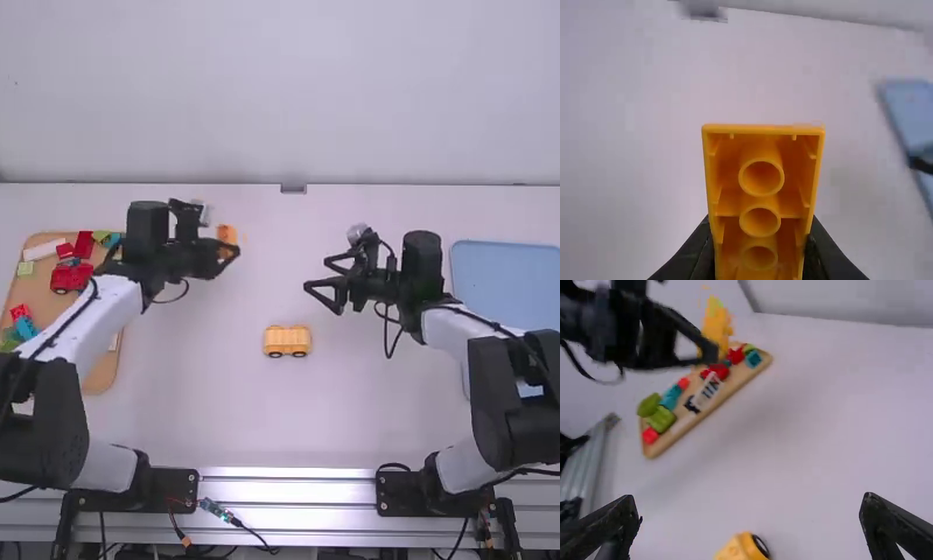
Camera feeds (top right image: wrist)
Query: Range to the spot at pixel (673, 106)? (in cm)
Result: around 27.3 centimetres
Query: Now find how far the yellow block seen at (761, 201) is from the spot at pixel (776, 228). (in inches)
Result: around 0.4 inches
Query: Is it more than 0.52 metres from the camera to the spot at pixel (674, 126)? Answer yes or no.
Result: no
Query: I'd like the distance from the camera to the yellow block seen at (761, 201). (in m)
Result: around 0.077 metres
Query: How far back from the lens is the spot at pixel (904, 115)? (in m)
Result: around 0.517 metres
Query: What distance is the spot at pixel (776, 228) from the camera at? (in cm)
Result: around 7.7 centimetres
